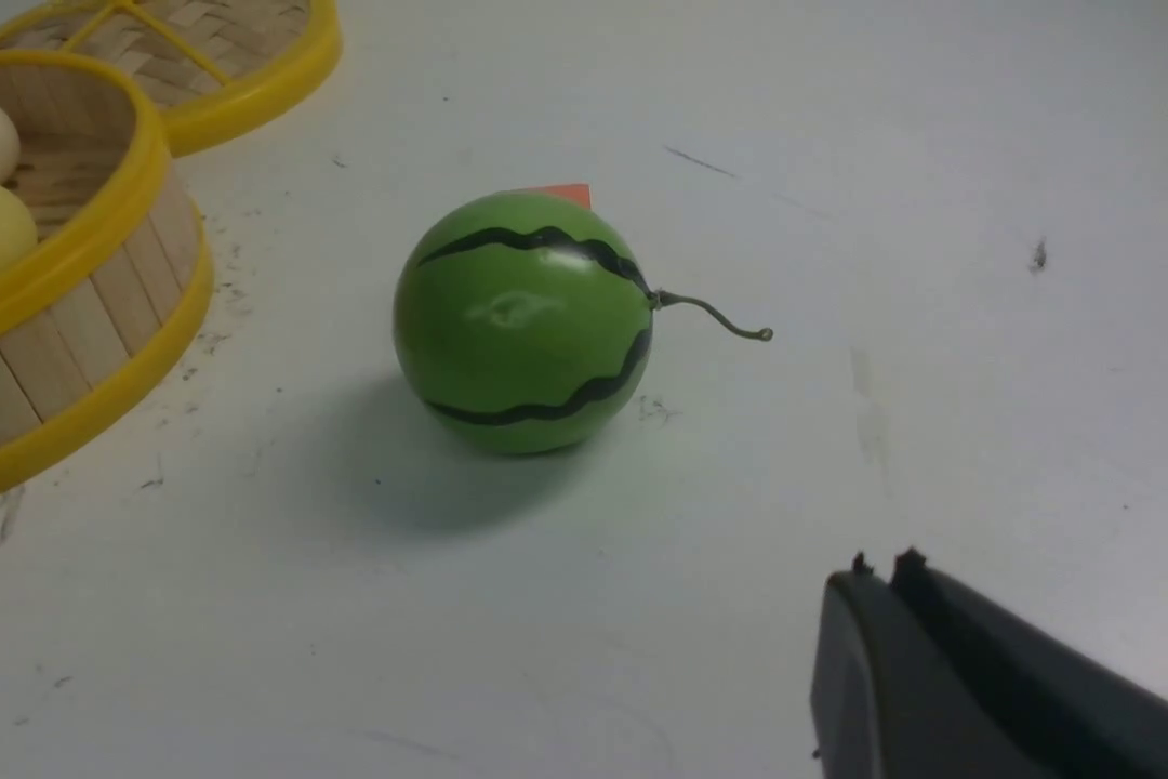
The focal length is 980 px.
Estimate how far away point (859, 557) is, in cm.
25.8
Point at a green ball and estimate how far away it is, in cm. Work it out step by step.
Pixel: (526, 304)
Edge pixels: (430, 229), (614, 413)
Apparent span = sqrt((614 - 430)^2 + (413 - 229)^2) = 260 px
Actual span: about 7.2 cm
Depth = focal length * actual span / apparent span = 980 * 7.2 / 260 = 27.1 cm
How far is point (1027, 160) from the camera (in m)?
0.387
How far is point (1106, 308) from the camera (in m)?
0.319
